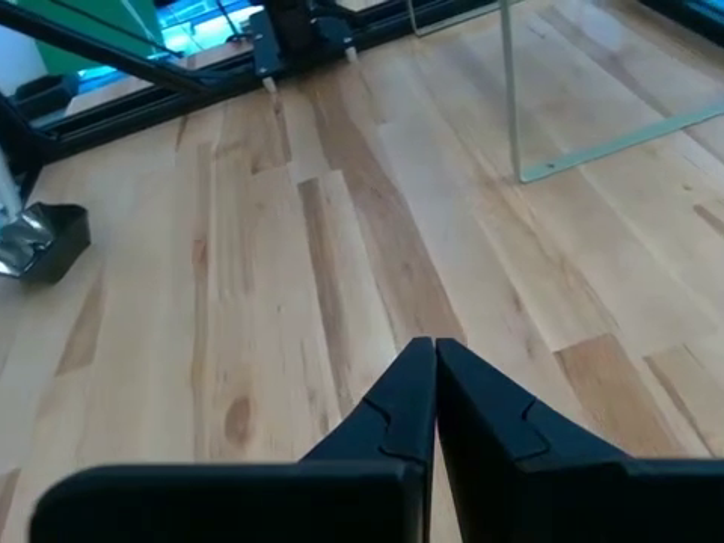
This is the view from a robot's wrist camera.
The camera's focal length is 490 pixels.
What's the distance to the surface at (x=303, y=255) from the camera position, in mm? Close to 396mm.
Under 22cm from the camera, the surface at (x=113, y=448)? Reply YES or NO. NO
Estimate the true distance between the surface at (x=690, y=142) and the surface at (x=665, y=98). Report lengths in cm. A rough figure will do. Just about 6cm.
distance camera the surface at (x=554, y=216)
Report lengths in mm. It's 349mm away.
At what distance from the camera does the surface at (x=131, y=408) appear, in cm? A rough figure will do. The depth is 34cm.
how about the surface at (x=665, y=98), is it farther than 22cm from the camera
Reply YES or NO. YES
